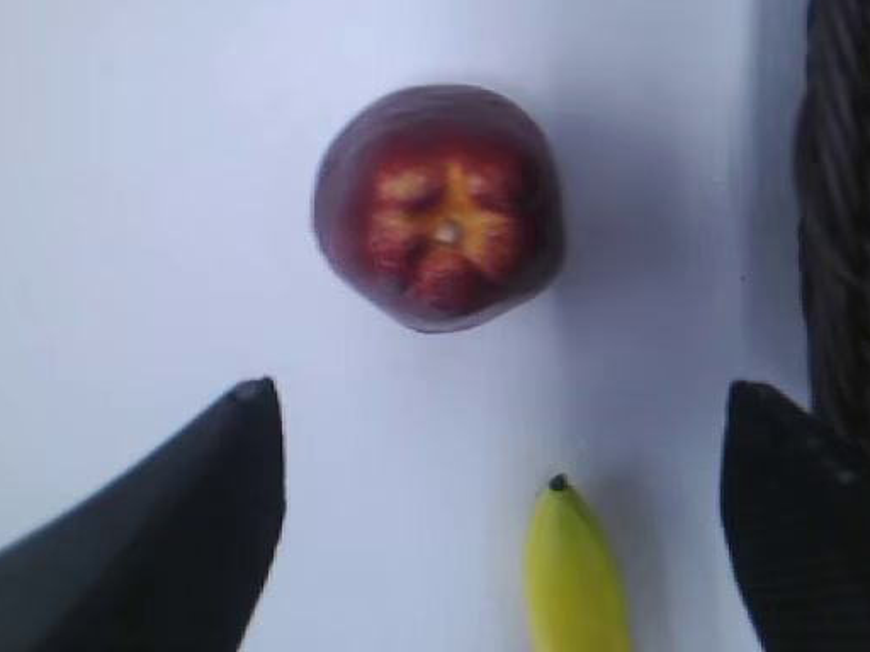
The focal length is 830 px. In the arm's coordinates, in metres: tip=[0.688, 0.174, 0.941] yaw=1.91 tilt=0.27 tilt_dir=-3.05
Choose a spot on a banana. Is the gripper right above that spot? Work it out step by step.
Banana: at (575, 576)
Where the gripper would land: (474, 325)
Offset right in the image ≈ 0.033 m
Offset up in the image ≈ -0.085 m
Image right, in the arm's axes = (cos(yaw), sin(yaw)) = (cos(1.91), sin(1.91)) = (-0.333, 0.943)
Image up, in the arm's axes = (-sin(yaw), cos(yaw)) = (-0.943, -0.333)
Move = offset right · image right + offset up · image up = 0.033 · (-0.333, 0.943) + (-0.085) · (-0.943, -0.333) = (0.069, 0.059) m
Target = tip + move = (0.688, 0.174) + (0.069, 0.059) = (0.757, 0.233) m
Distance to move = √(0.069² + 0.059²) = 0.091 m
Lined up (within 0.02 m)? 0.091 ≥ 0.02, so no
